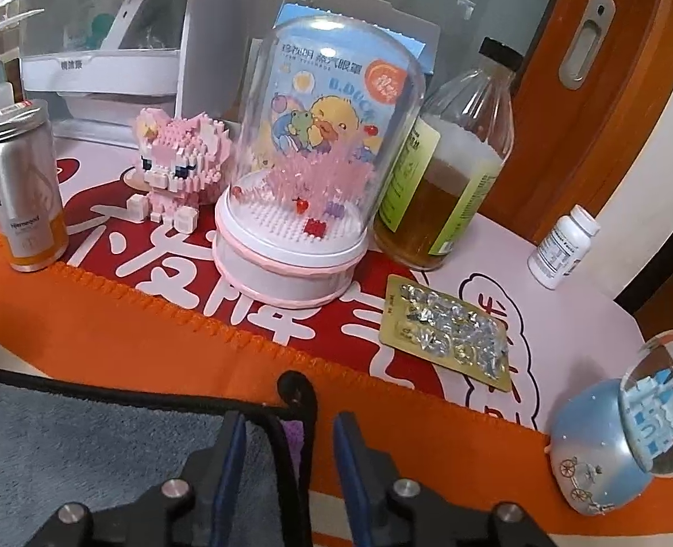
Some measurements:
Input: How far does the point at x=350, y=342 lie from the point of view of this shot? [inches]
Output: approximately 8.9 in
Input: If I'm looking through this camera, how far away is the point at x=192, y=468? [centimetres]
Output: approximately 7.9 cm
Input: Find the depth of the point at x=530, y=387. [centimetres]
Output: approximately 25.4 cm
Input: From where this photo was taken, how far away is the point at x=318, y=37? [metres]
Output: approximately 0.152 m
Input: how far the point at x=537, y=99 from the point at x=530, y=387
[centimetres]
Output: approximately 34.1 cm
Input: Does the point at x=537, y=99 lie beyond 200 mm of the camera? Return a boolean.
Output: true
